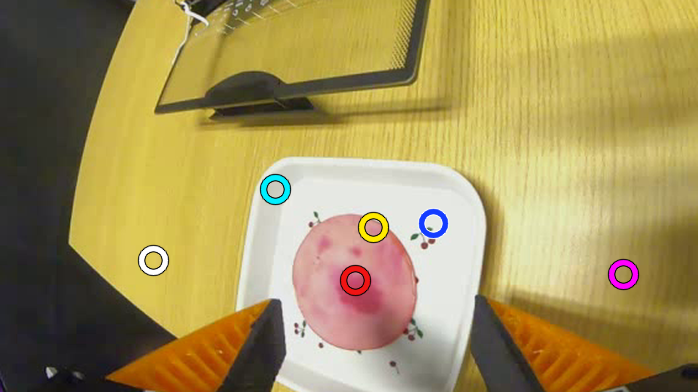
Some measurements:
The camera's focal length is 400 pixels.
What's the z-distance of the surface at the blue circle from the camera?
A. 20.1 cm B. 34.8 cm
A. 20.1 cm
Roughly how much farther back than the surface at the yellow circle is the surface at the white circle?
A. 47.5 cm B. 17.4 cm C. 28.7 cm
B. 17.4 cm
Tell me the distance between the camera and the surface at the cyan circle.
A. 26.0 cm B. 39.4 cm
A. 26.0 cm
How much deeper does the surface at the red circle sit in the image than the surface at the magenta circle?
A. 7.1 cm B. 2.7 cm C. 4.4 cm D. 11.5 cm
A. 7.1 cm
